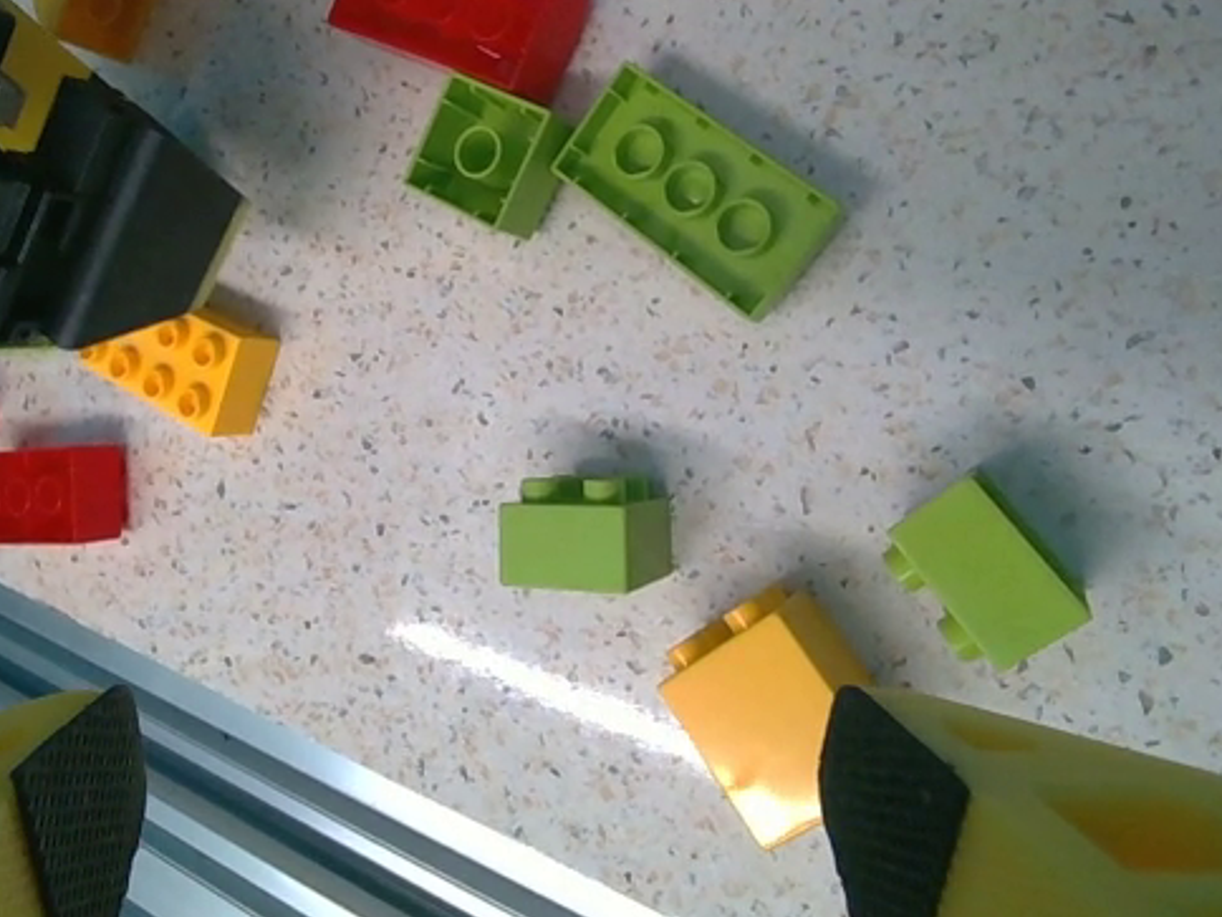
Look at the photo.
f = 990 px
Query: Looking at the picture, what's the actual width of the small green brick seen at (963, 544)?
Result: 2.0 cm wide.
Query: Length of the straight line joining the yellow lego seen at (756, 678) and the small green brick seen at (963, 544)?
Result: That's roughly 4.8 cm.
